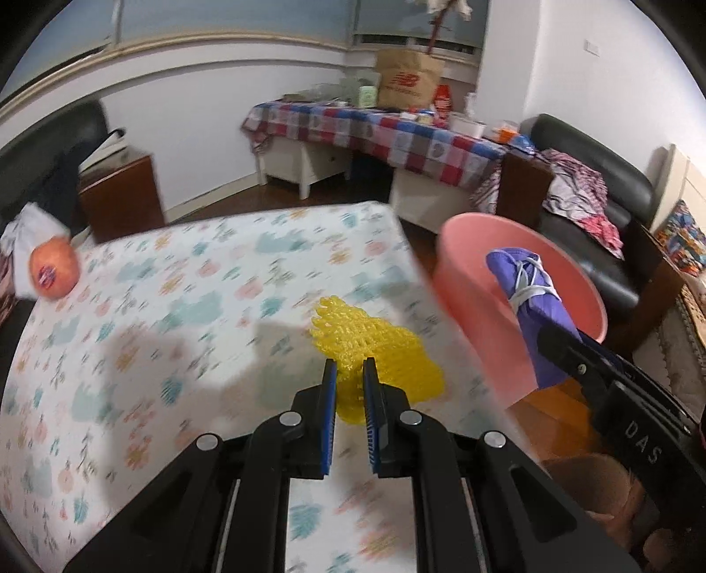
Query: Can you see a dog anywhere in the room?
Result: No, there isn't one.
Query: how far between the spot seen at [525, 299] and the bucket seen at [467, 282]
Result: 6.9 cm
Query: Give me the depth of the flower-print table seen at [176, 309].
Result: 21.2 cm
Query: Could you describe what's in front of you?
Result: I'm looking at a table with a flower-print cover, with a yellow textured item between my gripper fingers and a round reddish object near the left edge. Next to the table is a large bin, and a purple bundle tied with white cord is near its rim. Further back are dark seats and another table with a checkered cover and assorted items on top.
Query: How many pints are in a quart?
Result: Two pints.
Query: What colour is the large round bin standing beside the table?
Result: The bin is pink.
